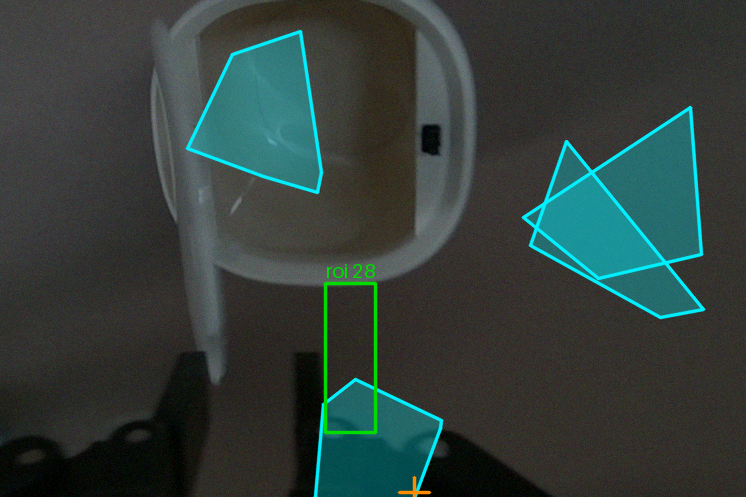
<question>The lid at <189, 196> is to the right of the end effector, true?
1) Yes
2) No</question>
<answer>2</answer>
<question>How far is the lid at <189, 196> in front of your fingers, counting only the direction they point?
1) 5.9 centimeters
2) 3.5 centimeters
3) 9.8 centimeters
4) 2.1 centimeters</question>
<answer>3</answer>
